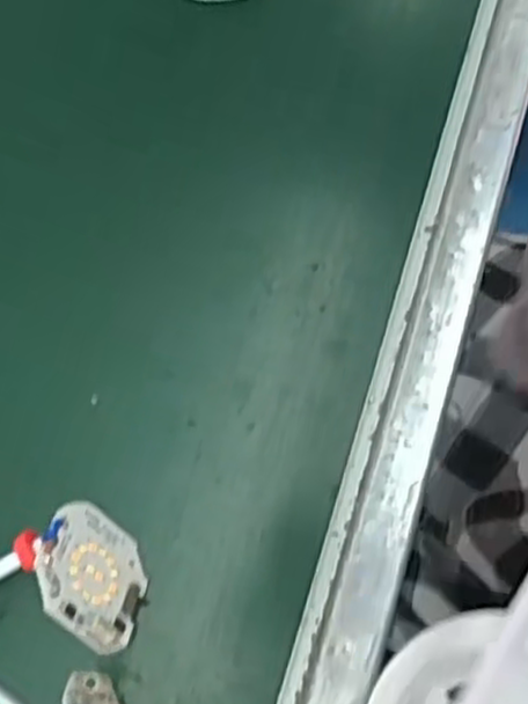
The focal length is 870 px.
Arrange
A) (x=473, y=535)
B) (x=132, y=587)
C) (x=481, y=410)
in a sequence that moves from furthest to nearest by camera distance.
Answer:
1. (x=481, y=410)
2. (x=473, y=535)
3. (x=132, y=587)

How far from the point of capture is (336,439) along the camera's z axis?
36.0 centimetres

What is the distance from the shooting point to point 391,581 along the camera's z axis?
33.2 centimetres

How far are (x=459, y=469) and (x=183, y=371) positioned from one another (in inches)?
8.11

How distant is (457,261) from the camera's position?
0.370 metres

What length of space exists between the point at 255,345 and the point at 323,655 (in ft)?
0.406

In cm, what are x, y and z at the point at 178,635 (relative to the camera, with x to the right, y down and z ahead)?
(-3.3, 10.9, 33.8)

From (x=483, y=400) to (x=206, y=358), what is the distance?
20.7 centimetres

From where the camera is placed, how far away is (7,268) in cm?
38.7

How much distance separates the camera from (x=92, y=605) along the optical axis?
31.2 cm

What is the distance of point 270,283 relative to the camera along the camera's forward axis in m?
0.371

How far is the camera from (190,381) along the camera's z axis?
0.365 m

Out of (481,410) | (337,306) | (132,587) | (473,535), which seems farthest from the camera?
(481,410)

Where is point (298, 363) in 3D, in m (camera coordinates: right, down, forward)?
(0.014, 0.004, 0.361)

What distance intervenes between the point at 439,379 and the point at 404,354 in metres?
0.018

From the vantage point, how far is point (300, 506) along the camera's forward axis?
0.354 m

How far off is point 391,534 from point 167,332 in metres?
0.124

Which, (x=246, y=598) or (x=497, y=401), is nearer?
(x=246, y=598)

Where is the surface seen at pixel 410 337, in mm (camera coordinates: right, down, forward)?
(60, -6, 365)

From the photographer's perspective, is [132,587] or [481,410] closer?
[132,587]

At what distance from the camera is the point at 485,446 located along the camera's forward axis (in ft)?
1.649

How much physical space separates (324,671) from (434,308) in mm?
148

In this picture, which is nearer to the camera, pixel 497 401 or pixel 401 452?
pixel 401 452
